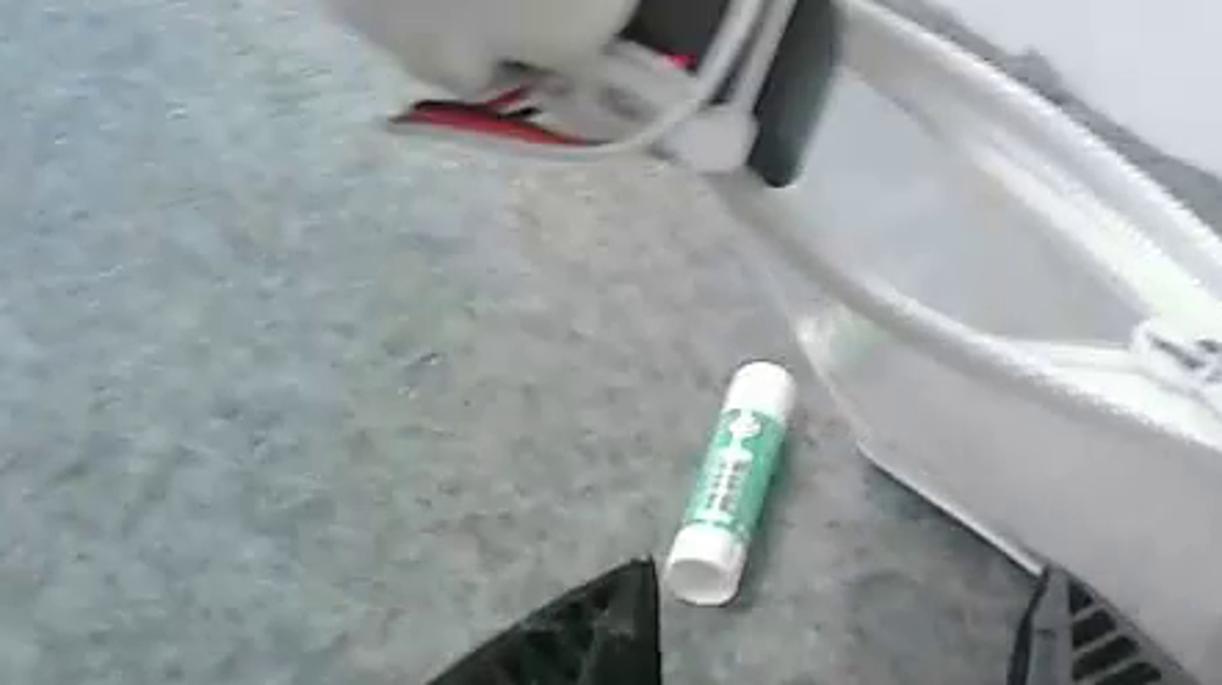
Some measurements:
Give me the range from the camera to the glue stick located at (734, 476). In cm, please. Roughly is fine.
37 cm
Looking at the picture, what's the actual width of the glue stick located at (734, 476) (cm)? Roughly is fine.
2 cm
